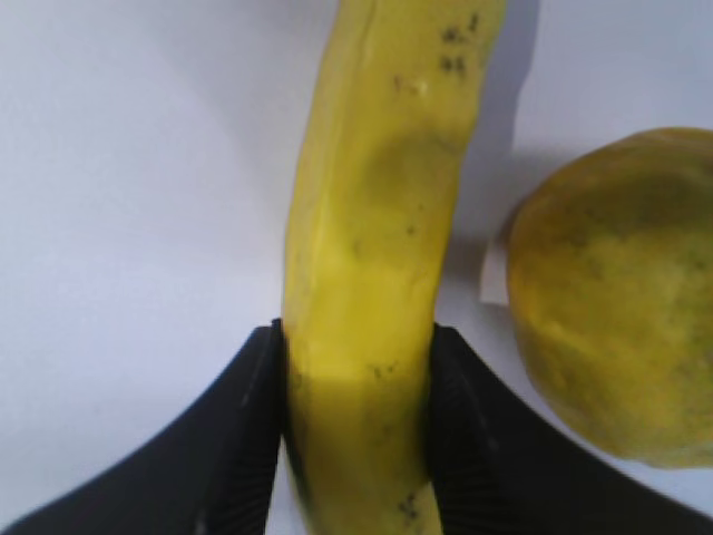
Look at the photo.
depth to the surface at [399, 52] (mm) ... 90
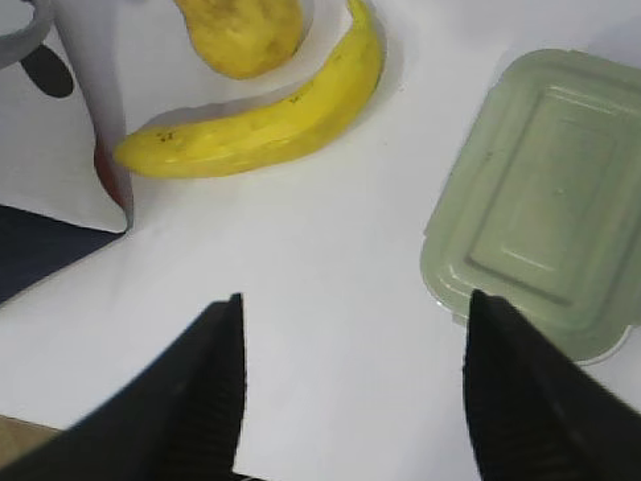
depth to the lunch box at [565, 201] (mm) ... 304
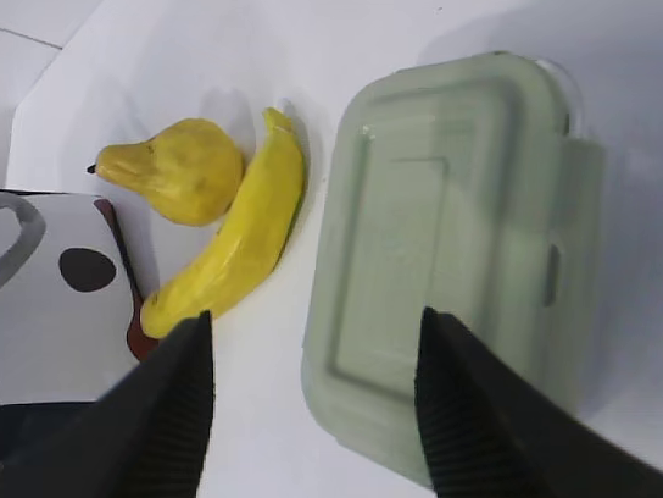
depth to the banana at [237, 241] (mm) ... 344
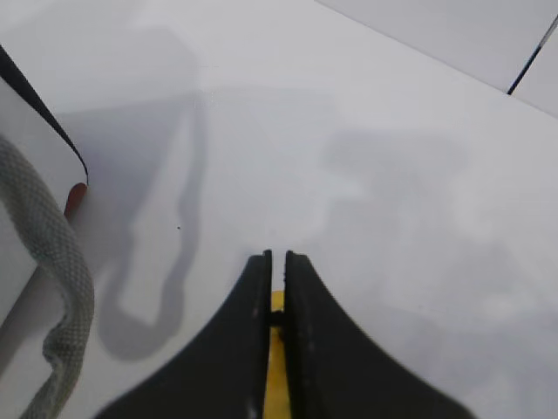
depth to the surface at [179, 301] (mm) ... 239
